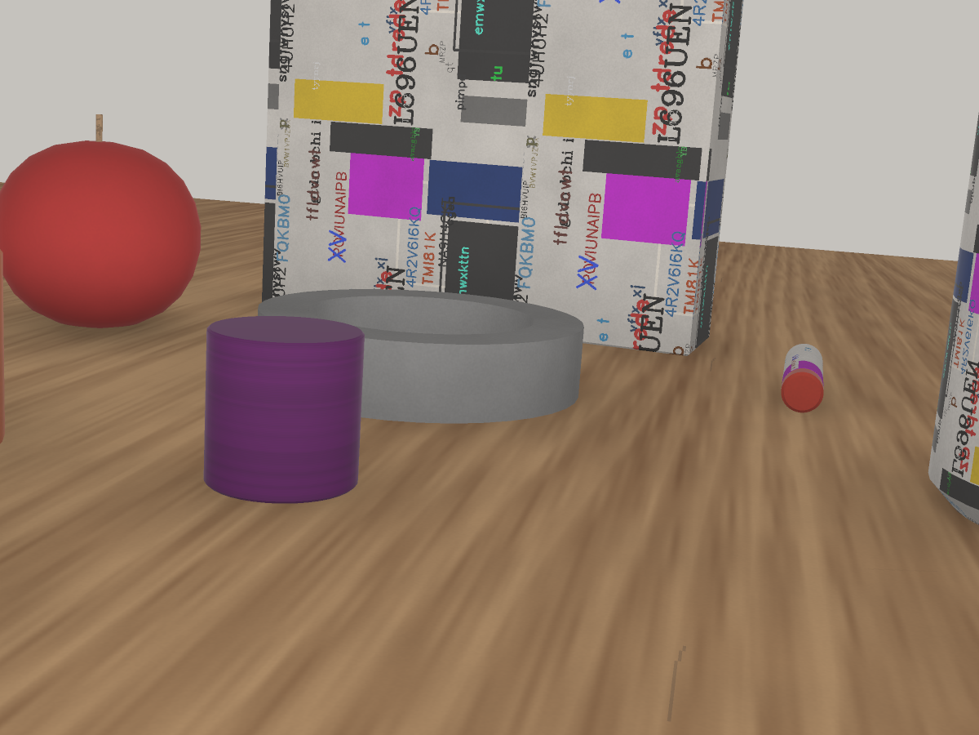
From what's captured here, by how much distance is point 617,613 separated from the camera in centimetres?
23.5

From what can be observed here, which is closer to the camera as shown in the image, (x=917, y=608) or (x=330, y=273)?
(x=917, y=608)

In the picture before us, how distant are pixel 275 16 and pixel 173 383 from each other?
0.212 meters

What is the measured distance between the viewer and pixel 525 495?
30.5cm

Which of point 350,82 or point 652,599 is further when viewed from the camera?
point 350,82

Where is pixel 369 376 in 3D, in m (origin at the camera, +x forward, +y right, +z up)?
(0.368, -0.036, -0.003)

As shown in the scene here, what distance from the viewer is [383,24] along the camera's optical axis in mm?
524

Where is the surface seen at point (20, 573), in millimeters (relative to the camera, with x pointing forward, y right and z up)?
(235, -89, -39)

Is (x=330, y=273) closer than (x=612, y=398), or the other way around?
(x=612, y=398)

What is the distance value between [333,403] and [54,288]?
207 millimetres

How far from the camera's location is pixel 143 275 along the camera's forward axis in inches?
17.94

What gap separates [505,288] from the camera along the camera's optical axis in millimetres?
526

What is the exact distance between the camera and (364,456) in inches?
12.98

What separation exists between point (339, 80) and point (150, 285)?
5.30 inches

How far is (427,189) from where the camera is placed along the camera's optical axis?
1.740 ft

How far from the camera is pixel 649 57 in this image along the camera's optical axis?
0.490 m

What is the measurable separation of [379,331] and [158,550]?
0.139m
